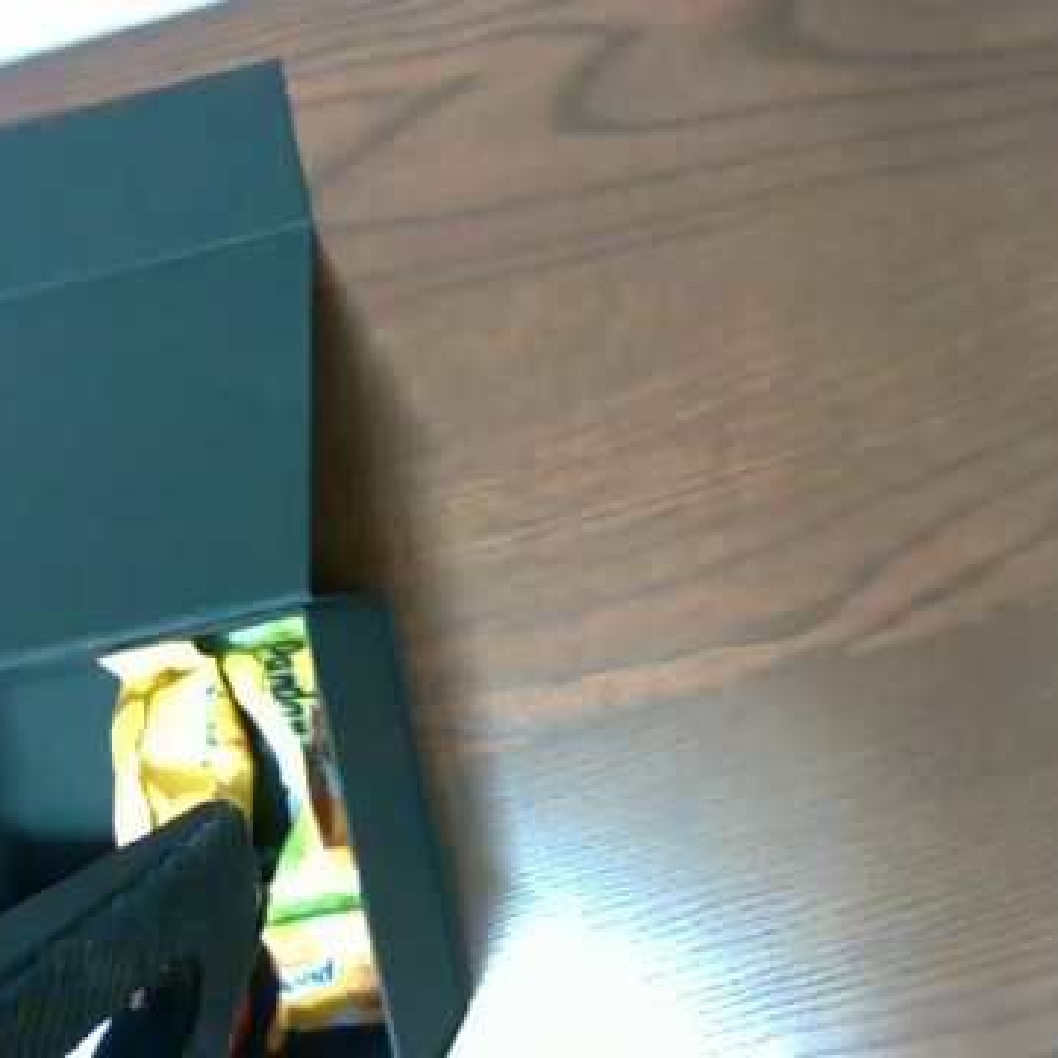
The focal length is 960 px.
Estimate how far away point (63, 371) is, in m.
0.394
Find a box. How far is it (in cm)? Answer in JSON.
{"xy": [66, 518], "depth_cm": 35.6}
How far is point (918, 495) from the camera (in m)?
0.406
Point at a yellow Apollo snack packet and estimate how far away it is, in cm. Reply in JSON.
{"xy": [177, 736], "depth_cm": 37.0}
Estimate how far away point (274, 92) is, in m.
0.420
